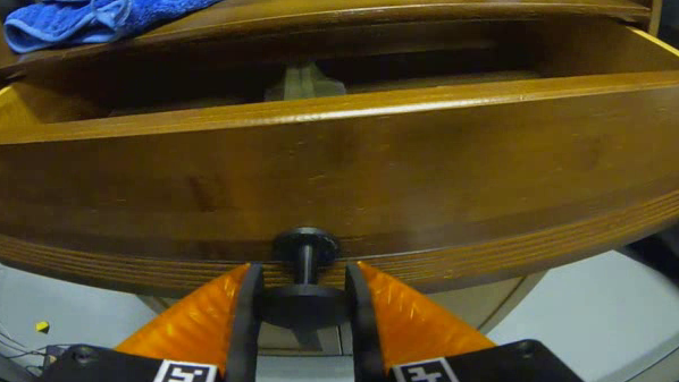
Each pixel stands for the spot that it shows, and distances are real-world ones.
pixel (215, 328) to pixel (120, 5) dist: 21 centimetres
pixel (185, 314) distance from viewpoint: 10 centimetres
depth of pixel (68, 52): 18 centimetres
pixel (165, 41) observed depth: 19 centimetres
